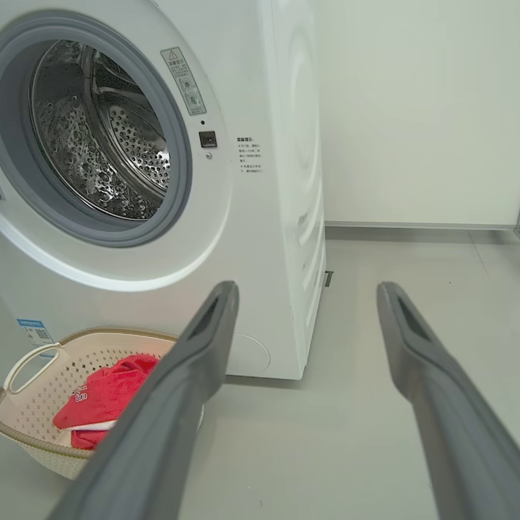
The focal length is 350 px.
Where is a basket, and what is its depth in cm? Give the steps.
Location: (22, 409)
Edges: (24, 449), (113, 328)
Apparent size = sqrt((113 - 24)^2 + (449 - 328)^2) = 150 px
Real size ≈ 23.7 cm
Distance = focal length * real size / apparent size = 350 * 23.7 / 150 = 55.3 cm
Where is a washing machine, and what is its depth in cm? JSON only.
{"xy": [77, 136], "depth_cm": 63.0}
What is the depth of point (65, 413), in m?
0.574
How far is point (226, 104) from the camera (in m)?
0.435
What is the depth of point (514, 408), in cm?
61.4
